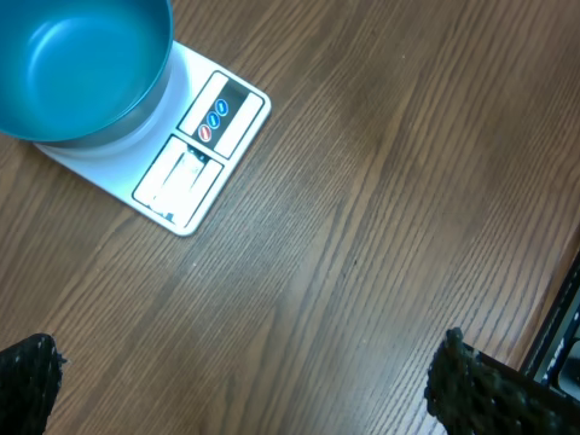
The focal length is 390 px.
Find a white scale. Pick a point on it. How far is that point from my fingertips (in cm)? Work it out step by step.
Where the fingertips would meet: pixel (247, 357), depth ≈ 9.5 cm
White scale: pixel (162, 168), depth ≈ 34.4 cm
Ahead = object depth − fingertip depth = 34.4 − 9.5 = 24.9 cm
Right of the fingertips ≈ -7.7 cm
Down from the fingertips ≈ -7.8 cm
Distance = √(ahead² + right² + down²) = √(24.9² + (-7.7)² + (-7.8)²) = 27.2 cm
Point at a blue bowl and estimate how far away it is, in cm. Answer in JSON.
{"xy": [54, 62], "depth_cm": 34.0}
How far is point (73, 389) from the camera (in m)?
0.331
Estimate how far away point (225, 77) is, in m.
0.360
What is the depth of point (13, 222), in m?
0.357
